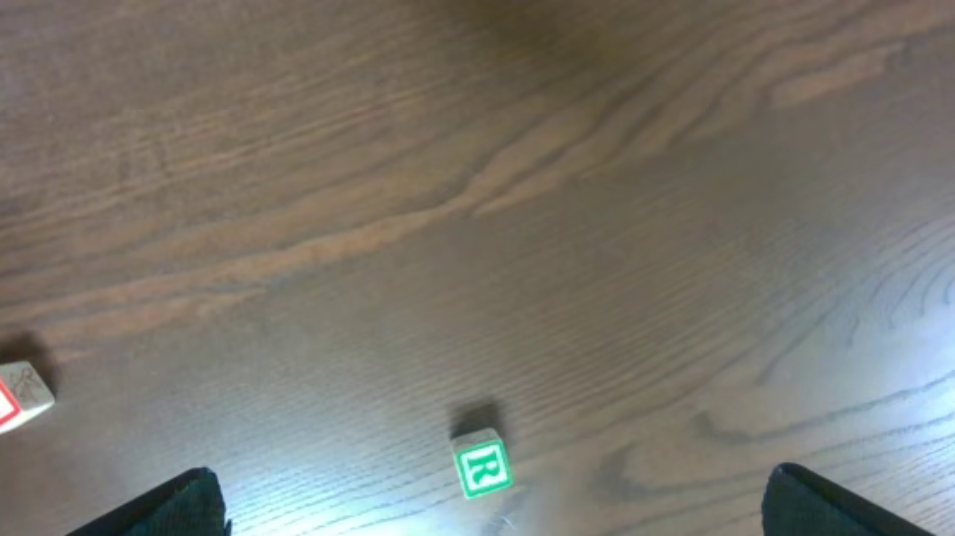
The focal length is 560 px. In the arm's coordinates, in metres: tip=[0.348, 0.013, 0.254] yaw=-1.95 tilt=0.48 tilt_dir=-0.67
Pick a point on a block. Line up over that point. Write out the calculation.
Block: at (4, 396)
Spot straight below the gripper: (426, 371)
Offset right in the image: about -0.226 m
Offset up in the image: about -0.008 m
Image right, in the arm's axes = (cos(yaw), sin(yaw)) = (cos(-1.95), sin(-1.95)) = (-0.370, -0.929)
Image up, in the arm's axes = (-sin(yaw), cos(yaw)) = (0.929, -0.370)
Move = offset right * image right + offset up * image up = -0.226 * (-0.370, -0.929) + (-0.008) * (0.929, -0.370) = (0.076, 0.213) m
Goal = tip + move = (0.348, 0.013) + (0.076, 0.213) = (0.424, 0.226) m
Distance to move = sqrt(0.076^2 + 0.213^2) = 0.226 m
Already lined up (within 0.02 m)? 0.226 >= 0.02, so no
